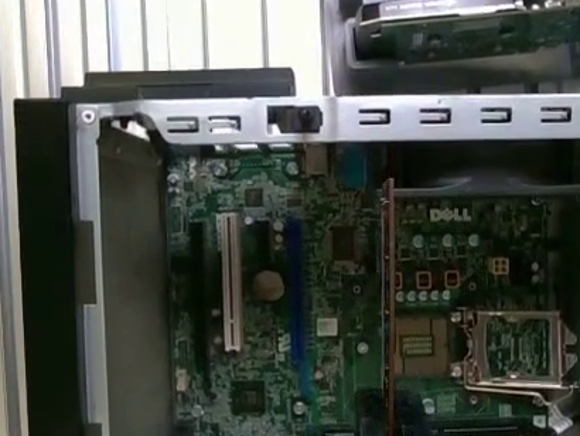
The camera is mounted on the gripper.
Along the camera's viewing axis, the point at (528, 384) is 13 in out.
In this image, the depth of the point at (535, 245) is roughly 14 in.
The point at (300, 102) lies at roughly 8 in from the camera.
